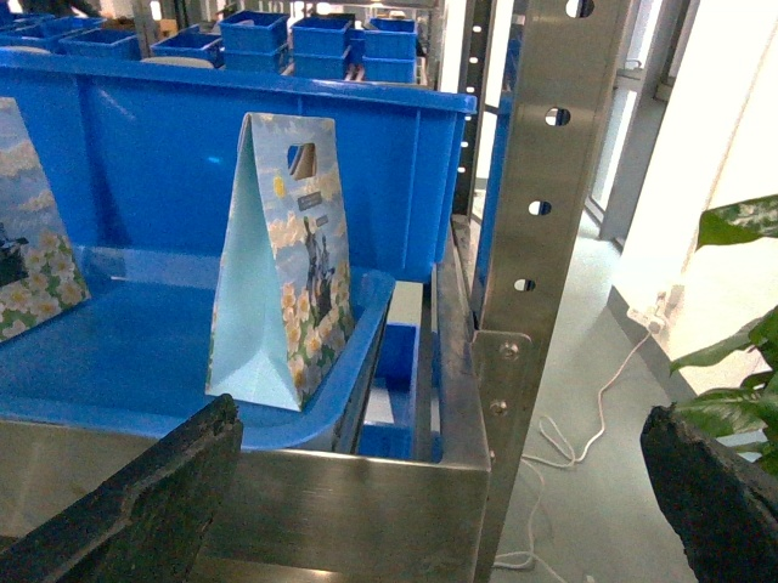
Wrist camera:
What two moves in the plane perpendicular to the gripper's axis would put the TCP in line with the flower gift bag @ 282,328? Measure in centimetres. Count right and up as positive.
(-7.3, -6.9)
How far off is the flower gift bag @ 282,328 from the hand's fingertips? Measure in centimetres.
17.0
